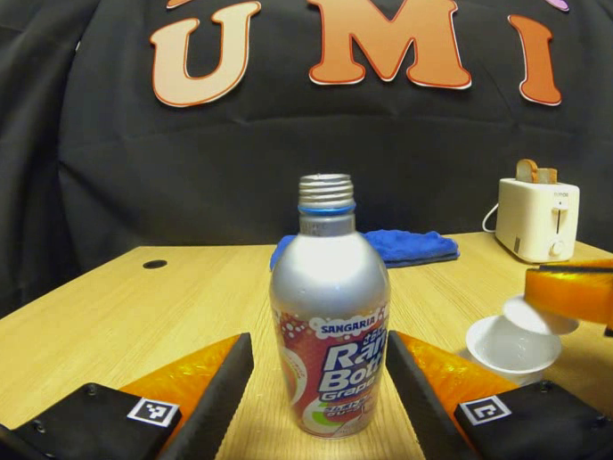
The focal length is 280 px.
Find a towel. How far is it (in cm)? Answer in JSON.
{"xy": [408, 248], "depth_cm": 47.7}
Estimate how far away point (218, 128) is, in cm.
53.1
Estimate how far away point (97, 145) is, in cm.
53.1
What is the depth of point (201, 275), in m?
0.447
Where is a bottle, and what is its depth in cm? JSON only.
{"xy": [330, 291], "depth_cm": 11.1}
